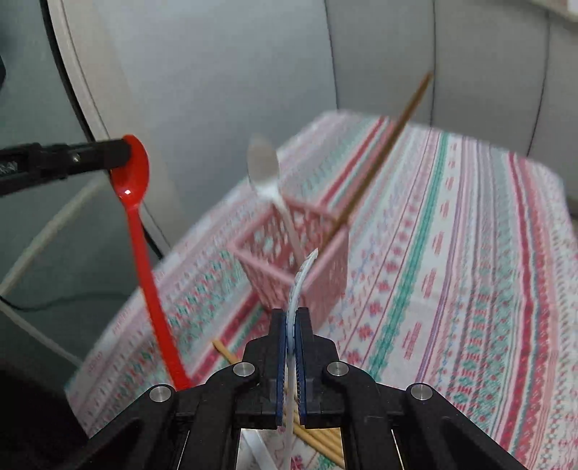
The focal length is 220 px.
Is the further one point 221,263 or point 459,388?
point 221,263

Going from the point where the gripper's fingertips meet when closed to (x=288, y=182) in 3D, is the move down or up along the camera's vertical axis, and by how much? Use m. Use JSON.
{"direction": "up", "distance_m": 0.132}

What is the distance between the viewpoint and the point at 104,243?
0.353 metres

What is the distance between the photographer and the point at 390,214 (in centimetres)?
32.0

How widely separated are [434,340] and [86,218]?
1.678ft

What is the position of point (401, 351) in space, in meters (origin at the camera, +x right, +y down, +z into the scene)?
(0.104, 0.104, 0.201)

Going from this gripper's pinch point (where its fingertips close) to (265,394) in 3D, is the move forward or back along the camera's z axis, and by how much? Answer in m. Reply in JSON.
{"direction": "back", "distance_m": 0.063}

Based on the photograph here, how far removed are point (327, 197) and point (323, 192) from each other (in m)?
0.015

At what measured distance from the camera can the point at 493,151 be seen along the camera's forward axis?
1.299 ft

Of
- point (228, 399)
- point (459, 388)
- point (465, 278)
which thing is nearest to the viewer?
point (228, 399)

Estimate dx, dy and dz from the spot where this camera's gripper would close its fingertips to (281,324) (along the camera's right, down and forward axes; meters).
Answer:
(-0.005, -0.001, -0.027)

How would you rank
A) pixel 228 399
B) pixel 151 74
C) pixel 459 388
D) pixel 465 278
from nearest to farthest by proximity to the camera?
pixel 228 399, pixel 459 388, pixel 465 278, pixel 151 74

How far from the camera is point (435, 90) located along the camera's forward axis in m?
0.646

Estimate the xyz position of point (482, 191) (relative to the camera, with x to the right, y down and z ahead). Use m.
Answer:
(0.325, -0.084, 0.324)

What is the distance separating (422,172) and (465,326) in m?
0.275

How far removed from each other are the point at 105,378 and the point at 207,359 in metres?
0.149

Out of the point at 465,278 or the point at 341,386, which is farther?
the point at 465,278

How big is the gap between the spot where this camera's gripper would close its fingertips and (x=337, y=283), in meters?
0.103

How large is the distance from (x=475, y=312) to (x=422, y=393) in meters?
0.219

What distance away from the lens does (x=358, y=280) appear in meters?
0.261

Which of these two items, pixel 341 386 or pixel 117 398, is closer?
pixel 341 386

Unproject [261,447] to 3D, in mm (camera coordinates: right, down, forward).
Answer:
(-26, 178, 158)

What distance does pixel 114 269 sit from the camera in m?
0.382

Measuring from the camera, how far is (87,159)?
0.330ft

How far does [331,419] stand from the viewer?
60mm

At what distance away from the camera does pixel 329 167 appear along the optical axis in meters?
0.415

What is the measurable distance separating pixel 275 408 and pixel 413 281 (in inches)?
9.17
